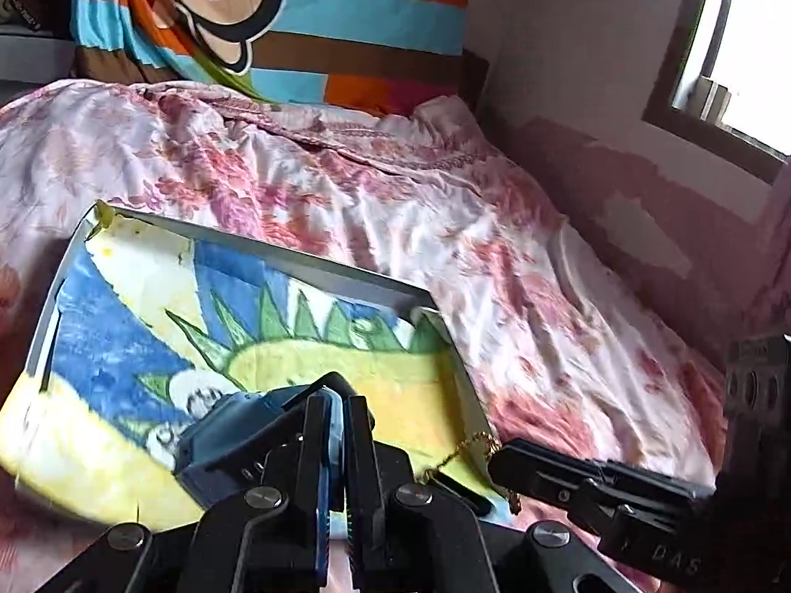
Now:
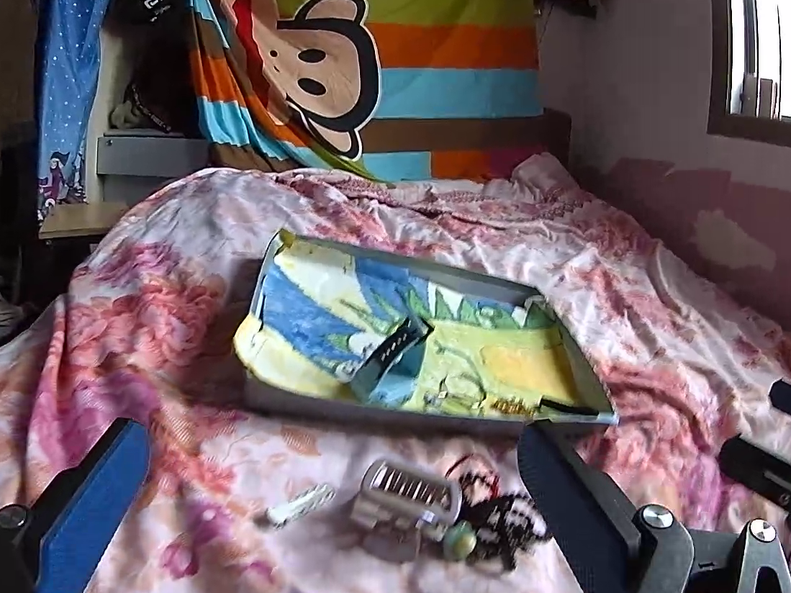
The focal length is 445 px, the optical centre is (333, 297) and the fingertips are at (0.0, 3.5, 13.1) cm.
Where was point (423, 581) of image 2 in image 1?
out of view
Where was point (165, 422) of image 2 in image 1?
out of view
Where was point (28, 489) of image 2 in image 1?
out of view
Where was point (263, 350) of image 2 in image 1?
[43, 429]
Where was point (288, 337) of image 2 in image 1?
[83, 389]
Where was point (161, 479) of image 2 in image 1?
out of view
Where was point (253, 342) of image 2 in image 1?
[27, 420]
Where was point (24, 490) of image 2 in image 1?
out of view
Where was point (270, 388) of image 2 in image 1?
[46, 500]
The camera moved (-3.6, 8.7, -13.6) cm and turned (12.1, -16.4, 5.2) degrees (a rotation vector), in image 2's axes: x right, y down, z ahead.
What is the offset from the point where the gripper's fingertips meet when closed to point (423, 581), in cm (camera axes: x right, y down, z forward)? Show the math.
Match in image 1: out of view, so can't triangulate
Estimated depth ≈ 21.7 cm
Right of the camera ≈ 5.2 cm
Down from the camera ≈ 16.5 cm
Offset = (right, down, depth) - fingertips = (5.2, 16.5, 21.7) - (0.0, 3.5, 13.1) = (5.2, 13.0, 8.6) cm
Between the fingers? no
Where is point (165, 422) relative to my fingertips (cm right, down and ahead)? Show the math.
Match in image 1: out of view, so can't triangulate
Estimated depth ≈ 27.4 cm
Right of the camera ≈ -11.2 cm
Down from the camera ≈ 8.3 cm
Offset = (right, down, depth) - fingertips = (-11.2, 8.3, 27.4) - (0.0, 3.5, 13.1) = (-11.2, 4.8, 14.3) cm
Between the fingers? no
